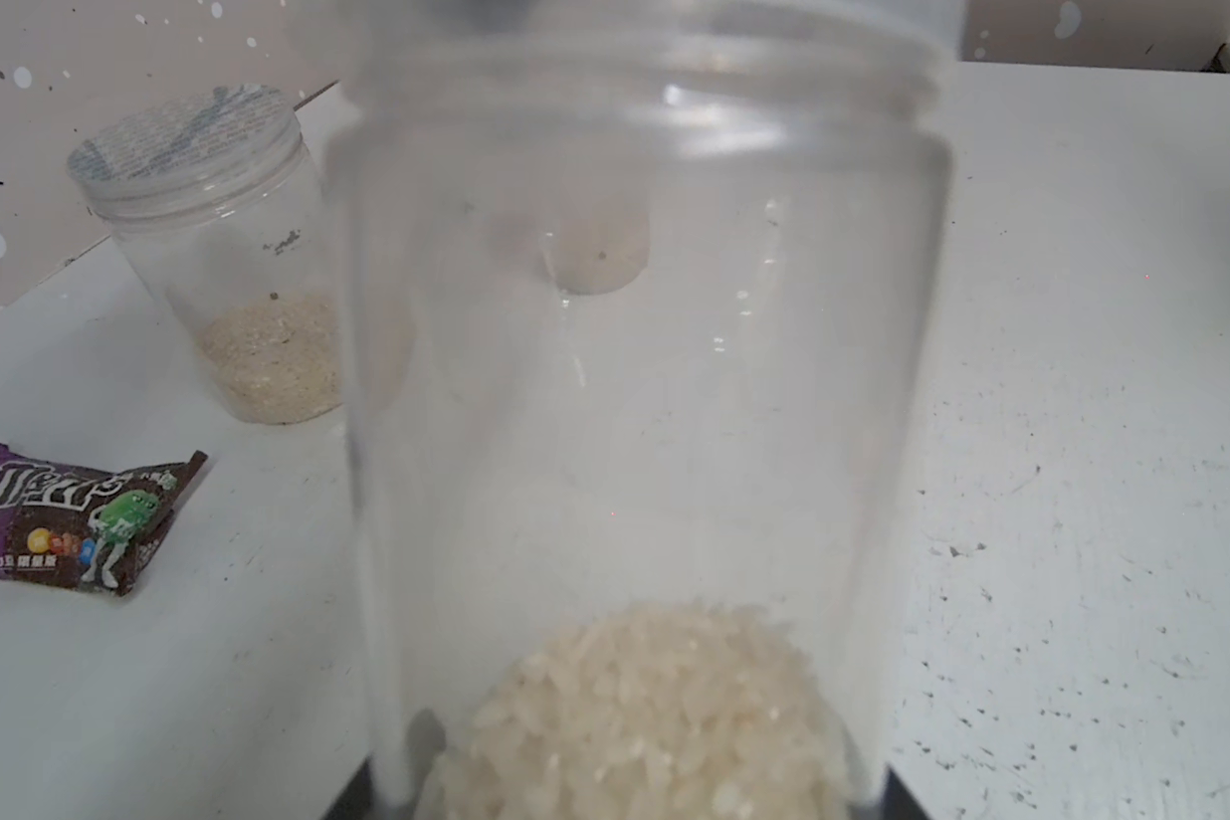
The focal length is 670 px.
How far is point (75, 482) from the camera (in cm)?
27.5
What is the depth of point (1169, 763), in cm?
19.2
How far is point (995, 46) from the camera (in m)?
0.563
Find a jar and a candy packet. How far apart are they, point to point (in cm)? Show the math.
Jar: pixel (196, 177), depth ≈ 24.4 cm
Candy packet: pixel (17, 516), depth ≈ 26.8 cm
Difference in the image plane ≈ 14.9 cm
Depth difference = 26.8 - 24.4 = 2.4 cm
Distance = √(difference in the image plane² + depth difference²) = √(14.9² + 2.4²) = 15.1 cm
